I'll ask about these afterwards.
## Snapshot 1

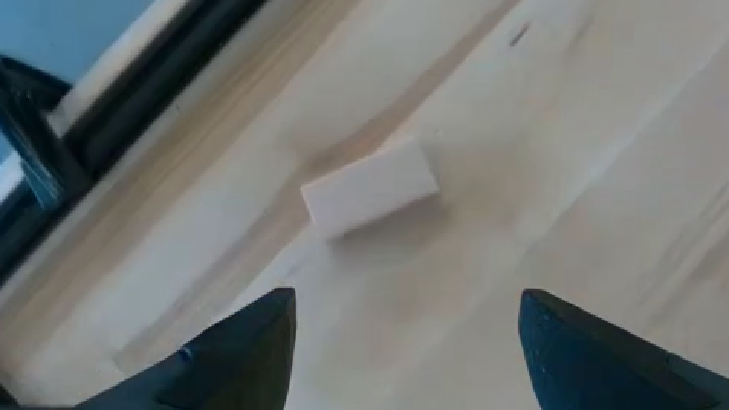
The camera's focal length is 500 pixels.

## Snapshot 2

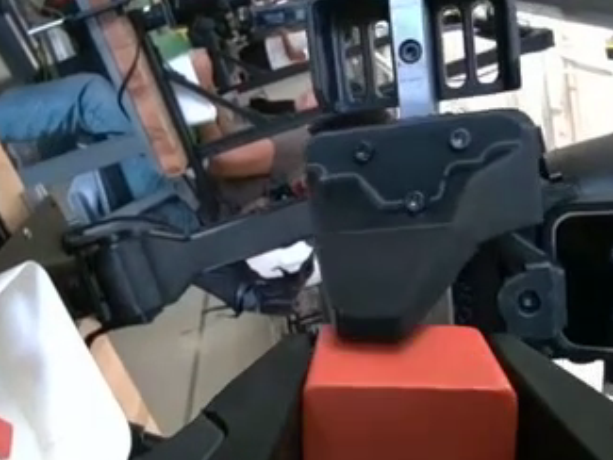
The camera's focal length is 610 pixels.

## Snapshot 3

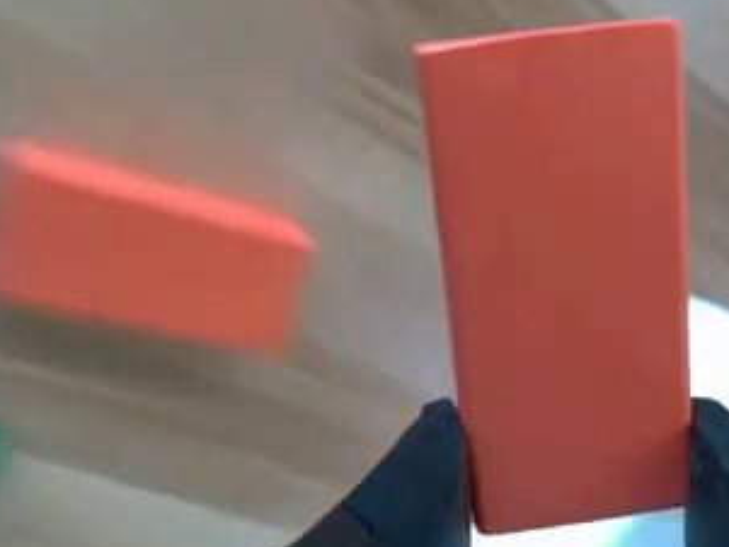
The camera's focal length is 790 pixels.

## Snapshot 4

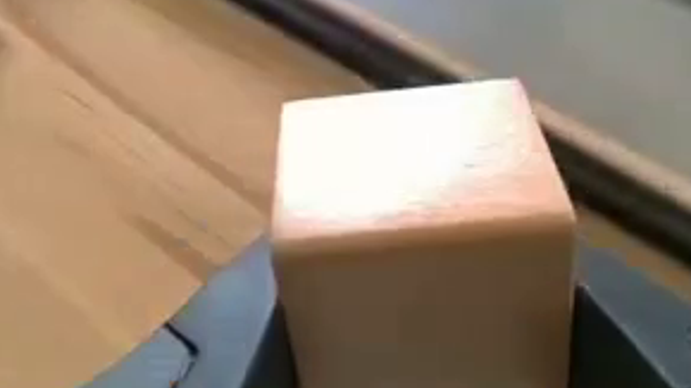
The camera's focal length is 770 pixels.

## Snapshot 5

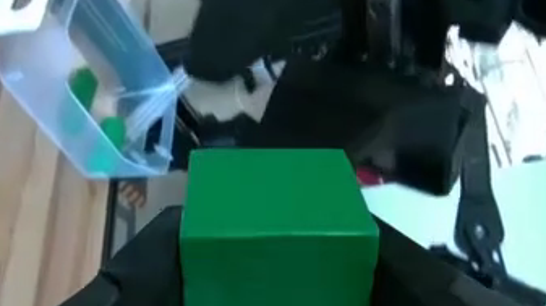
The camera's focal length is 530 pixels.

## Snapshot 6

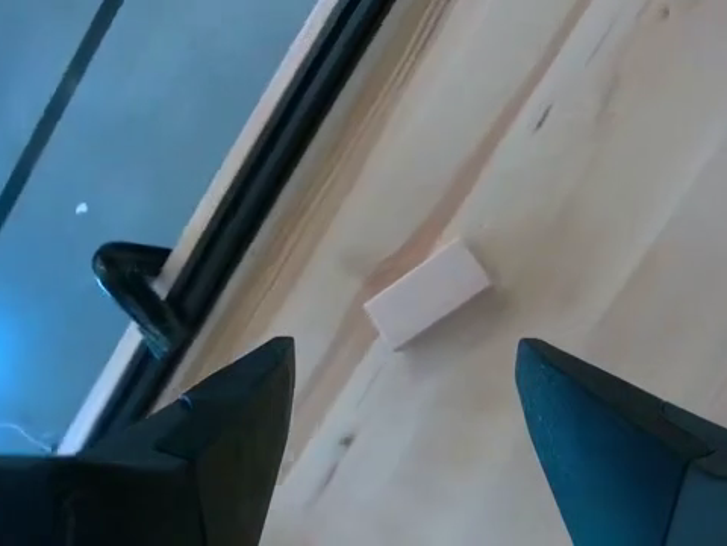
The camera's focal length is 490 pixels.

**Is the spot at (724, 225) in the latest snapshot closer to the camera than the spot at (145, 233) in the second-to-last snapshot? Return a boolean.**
false

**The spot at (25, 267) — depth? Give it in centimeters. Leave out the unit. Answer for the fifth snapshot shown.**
41.3

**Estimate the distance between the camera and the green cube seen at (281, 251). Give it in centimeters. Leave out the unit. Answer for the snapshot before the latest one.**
8.4

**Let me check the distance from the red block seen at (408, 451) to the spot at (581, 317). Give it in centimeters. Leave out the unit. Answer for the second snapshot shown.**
13.6

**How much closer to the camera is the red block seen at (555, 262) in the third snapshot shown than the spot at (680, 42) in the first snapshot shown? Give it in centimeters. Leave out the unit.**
15.7

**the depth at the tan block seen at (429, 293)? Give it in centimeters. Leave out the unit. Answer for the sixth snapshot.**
24.5

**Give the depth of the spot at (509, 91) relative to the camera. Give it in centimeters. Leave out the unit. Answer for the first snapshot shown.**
25.0

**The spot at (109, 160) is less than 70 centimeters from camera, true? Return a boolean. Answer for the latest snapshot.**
false

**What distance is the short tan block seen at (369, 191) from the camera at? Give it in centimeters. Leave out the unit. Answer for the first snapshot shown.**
23.6

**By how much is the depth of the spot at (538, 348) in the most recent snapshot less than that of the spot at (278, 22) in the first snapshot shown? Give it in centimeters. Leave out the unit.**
16.3

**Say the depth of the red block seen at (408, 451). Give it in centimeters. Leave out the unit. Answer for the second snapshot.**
8.1

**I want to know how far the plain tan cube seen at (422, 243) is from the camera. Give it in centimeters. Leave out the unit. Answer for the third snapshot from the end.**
8.0

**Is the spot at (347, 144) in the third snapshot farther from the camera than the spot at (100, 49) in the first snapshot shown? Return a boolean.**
false

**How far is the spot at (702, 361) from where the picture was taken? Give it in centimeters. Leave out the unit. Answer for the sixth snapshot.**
21.9

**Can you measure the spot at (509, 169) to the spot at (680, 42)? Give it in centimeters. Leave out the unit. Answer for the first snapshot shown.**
10.5

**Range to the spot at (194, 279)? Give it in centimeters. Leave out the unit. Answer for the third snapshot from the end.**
35.3

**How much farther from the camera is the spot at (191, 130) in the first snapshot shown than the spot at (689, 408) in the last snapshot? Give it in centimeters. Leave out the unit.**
4.2

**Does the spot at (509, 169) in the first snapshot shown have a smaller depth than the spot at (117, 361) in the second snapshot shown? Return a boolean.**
true

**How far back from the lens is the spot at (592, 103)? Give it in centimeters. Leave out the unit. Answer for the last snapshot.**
24.3

